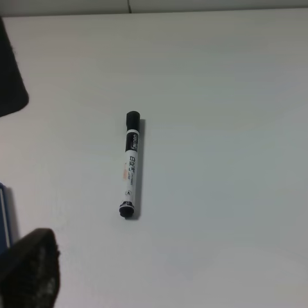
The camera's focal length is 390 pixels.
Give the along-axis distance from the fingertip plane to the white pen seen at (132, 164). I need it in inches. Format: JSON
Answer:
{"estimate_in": 11.7}
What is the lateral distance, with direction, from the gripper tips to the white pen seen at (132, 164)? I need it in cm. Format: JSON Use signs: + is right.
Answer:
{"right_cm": -7.0}
